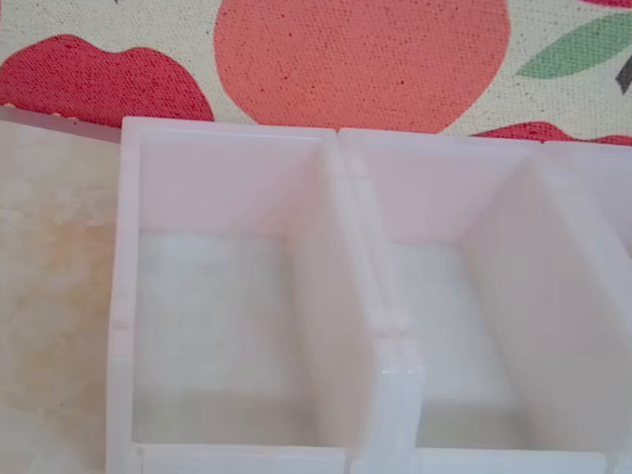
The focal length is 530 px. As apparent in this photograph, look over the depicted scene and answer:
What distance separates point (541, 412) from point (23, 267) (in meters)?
0.298

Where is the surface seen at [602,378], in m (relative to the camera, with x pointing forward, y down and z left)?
(0.285, 0.064, -0.127)

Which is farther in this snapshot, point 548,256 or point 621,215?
point 621,215

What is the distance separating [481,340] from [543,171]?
95 mm

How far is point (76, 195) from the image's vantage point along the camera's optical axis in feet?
1.075

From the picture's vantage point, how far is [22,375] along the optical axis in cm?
24.4

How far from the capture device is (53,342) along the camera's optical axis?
0.262 meters

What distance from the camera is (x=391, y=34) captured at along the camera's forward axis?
1.227ft

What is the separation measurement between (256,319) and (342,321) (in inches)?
2.73

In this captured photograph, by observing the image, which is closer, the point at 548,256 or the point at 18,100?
the point at 548,256

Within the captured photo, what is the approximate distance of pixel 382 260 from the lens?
262mm

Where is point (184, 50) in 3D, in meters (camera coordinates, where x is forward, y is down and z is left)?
(0.369, -0.122, 0.093)

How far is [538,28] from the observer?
1.244ft

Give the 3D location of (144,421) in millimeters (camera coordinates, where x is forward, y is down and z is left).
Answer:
(254, 90, 88)

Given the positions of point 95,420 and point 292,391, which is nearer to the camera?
point 95,420

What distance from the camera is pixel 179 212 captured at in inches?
12.61

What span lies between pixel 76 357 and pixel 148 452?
87mm

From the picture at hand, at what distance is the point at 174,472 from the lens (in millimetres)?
211

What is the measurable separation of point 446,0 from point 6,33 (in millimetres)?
291

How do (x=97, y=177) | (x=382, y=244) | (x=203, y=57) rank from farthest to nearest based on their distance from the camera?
(x=203, y=57) → (x=97, y=177) → (x=382, y=244)

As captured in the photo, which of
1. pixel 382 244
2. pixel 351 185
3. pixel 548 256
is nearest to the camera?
pixel 382 244

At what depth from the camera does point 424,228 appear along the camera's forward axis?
1.233ft

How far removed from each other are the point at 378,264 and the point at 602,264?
112 millimetres
